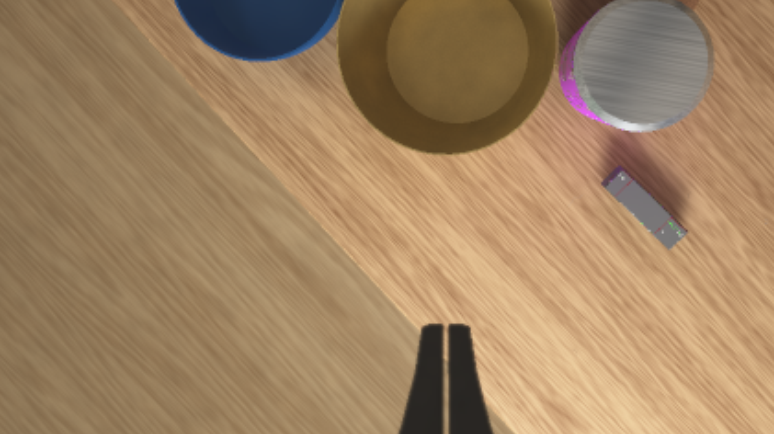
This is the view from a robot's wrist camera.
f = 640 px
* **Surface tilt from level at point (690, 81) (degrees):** 1
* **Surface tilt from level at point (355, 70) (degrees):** 81
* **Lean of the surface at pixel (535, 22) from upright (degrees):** 15
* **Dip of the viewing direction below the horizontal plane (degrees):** 74
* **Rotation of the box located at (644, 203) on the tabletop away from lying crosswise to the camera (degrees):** 43
